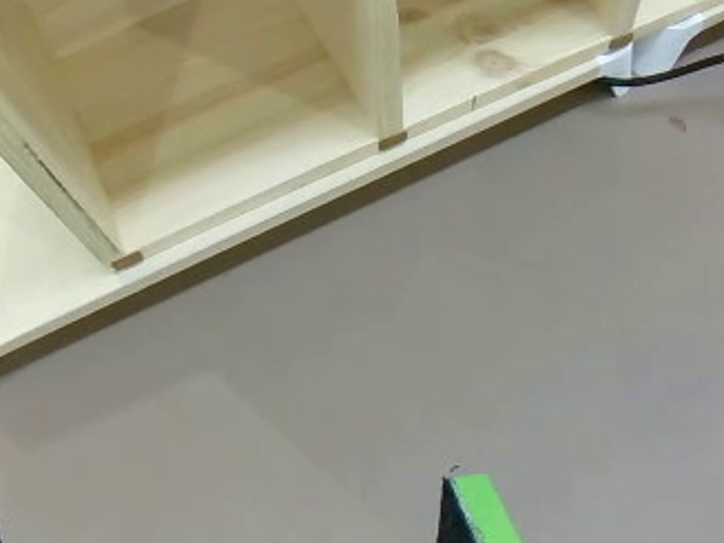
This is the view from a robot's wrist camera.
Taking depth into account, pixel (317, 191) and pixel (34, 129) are 8 inches apart.
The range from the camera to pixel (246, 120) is 21 inches.
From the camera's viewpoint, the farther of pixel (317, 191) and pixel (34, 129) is pixel (317, 191).
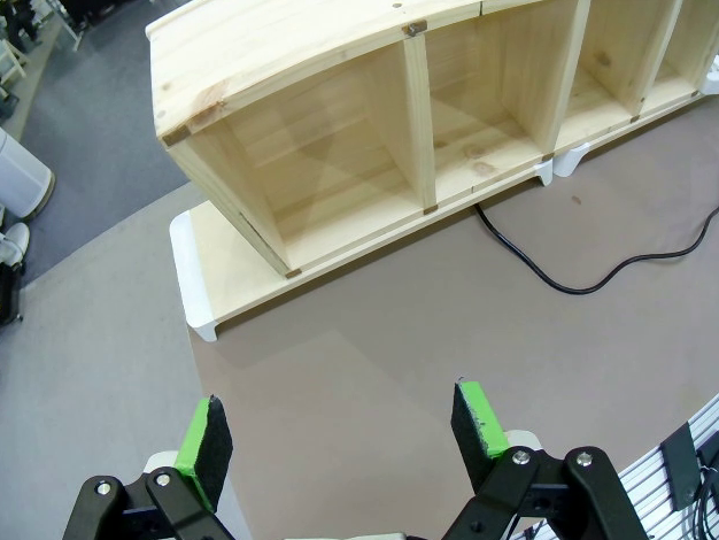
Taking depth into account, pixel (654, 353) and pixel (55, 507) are 71 inches apart.
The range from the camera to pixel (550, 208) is 22 inches.
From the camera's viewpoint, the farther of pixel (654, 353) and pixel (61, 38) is pixel (61, 38).
